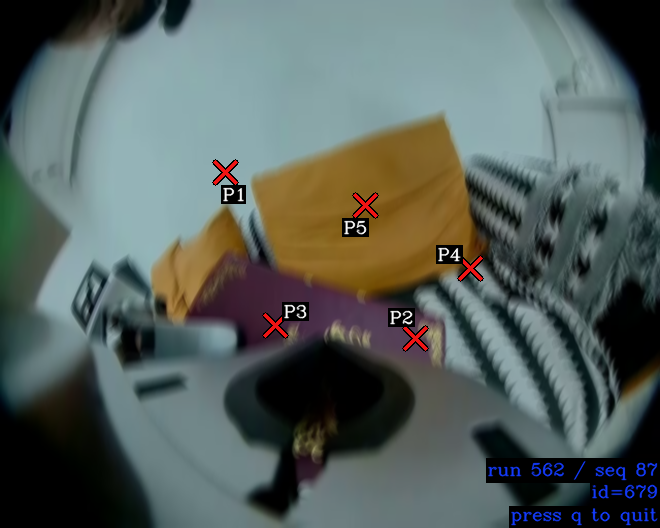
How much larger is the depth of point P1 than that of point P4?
~0.227 m

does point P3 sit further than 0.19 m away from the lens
no

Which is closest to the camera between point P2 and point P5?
point P2

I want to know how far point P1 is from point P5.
~0.551 m

